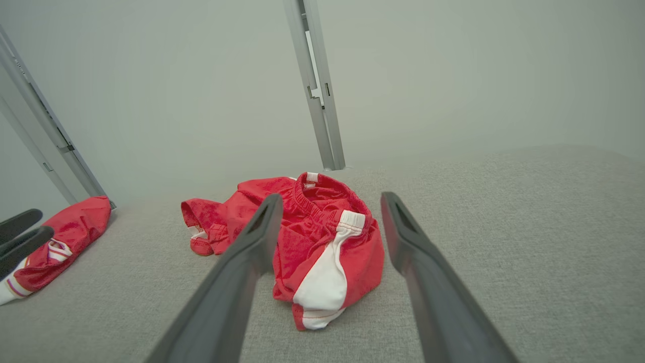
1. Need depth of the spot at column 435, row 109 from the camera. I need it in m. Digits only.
0.680
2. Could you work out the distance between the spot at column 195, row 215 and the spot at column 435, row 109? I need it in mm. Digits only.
638
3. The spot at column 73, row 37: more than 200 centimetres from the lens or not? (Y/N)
N
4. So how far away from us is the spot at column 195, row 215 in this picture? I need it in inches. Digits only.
13.0
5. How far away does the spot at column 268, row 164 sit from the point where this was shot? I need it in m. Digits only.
0.860
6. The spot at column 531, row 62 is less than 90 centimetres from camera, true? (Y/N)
Y
